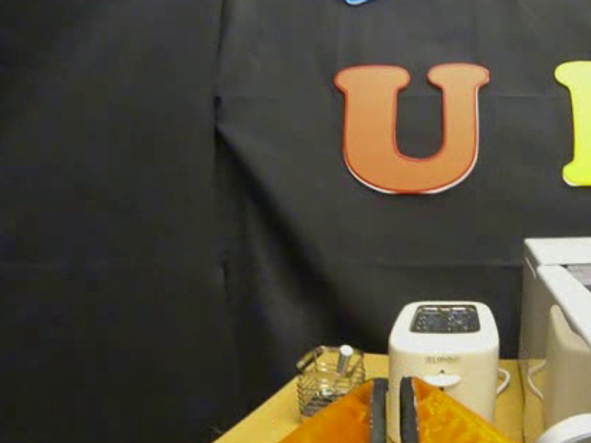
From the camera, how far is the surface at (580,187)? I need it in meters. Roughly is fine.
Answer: Approximately 0.76 m
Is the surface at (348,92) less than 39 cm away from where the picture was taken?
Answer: No
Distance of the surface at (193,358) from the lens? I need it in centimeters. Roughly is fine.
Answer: Approximately 90 cm
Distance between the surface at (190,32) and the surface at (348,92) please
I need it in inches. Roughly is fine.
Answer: Approximately 15 in
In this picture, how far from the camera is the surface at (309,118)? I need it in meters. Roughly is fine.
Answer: Approximately 0.94 m
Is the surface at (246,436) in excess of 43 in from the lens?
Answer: No
